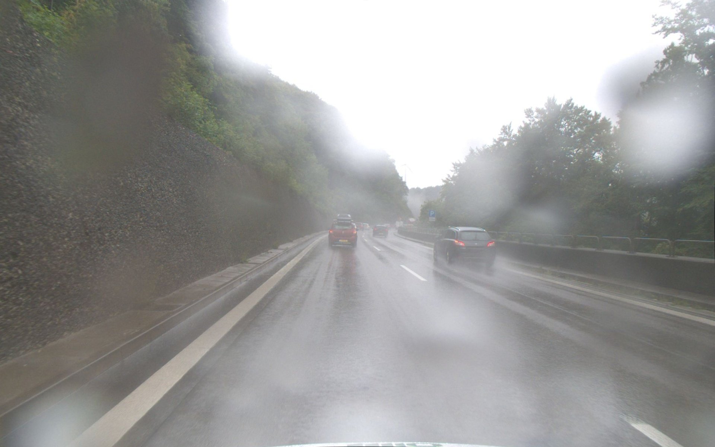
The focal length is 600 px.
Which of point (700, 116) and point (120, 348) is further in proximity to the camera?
point (700, 116)

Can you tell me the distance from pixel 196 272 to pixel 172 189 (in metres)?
1.83

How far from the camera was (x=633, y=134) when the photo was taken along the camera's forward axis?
149 ft

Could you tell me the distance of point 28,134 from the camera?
7229mm

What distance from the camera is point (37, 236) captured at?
6.73 meters

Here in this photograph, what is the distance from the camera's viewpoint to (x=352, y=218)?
35.1 meters

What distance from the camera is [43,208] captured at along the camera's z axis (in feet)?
23.4

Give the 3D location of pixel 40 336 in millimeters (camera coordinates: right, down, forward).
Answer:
(-3341, 1146, 6227)

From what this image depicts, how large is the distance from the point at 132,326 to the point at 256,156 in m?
22.4

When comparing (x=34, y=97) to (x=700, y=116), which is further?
(x=700, y=116)

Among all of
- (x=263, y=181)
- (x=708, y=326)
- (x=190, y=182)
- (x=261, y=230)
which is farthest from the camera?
(x=263, y=181)

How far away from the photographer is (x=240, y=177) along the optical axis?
79.8ft

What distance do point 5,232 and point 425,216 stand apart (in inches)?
1938

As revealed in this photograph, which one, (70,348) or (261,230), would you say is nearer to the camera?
(70,348)

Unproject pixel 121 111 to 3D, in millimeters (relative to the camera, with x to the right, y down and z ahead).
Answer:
(-4444, -1905, 11070)

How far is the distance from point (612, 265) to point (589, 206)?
1194 inches

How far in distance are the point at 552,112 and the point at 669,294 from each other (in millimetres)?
54796

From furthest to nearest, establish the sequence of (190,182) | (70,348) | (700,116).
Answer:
(700,116) → (190,182) → (70,348)

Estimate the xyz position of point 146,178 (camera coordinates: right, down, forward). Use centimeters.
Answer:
(-414, -74, 1148)

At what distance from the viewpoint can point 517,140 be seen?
231 ft

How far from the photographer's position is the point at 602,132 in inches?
2412

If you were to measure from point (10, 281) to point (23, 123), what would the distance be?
2.21 meters

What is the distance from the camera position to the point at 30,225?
21.7ft
